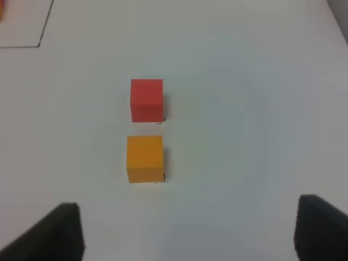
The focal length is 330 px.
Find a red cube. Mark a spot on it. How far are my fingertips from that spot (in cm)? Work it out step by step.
Where the fingertips would meet: pixel (182, 213), depth ≈ 12.0 cm
Red cube: pixel (145, 100), depth ≈ 41.1 cm
Forward = object depth - fingertip depth = 41.1 - 12.0 = 29.1 cm
Right of the fingertips ≈ -3.9 cm
Down from the fingertips ≈ -6.7 cm
Straight-line distance = √(forward² + right² + down²) = √(29.1² + (-3.9)² + (-6.7)²) = 30.1 cm
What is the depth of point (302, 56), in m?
0.523
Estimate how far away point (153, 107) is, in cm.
41.6
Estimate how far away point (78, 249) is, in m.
0.115
